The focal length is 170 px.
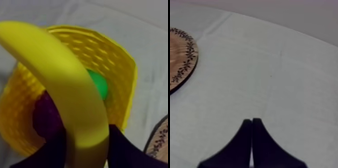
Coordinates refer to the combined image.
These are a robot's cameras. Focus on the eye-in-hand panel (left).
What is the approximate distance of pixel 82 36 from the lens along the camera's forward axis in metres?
0.338

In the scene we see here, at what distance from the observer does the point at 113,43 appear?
0.329 m

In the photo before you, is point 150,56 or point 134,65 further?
point 150,56

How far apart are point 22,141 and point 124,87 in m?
0.206

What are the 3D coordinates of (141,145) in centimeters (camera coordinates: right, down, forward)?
(13.0, 13.6, 35.5)

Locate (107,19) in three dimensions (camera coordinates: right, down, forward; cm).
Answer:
(6.8, -18.9, 48.3)

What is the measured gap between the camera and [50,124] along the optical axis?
0.290 meters

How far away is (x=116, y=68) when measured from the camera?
0.347 m

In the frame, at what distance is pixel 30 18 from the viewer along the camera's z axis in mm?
458

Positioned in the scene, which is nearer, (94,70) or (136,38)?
(94,70)

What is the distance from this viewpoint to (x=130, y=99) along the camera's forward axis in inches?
11.08

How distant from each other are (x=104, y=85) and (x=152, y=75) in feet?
0.535

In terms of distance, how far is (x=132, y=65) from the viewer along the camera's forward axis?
0.312 m

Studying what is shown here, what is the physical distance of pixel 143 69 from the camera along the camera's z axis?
433mm

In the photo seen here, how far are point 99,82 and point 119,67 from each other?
5.0cm

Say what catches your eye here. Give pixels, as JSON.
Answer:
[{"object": "green fruit", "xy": [98, 84]}]

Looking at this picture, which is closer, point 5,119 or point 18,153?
point 5,119

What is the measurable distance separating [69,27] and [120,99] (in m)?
0.173
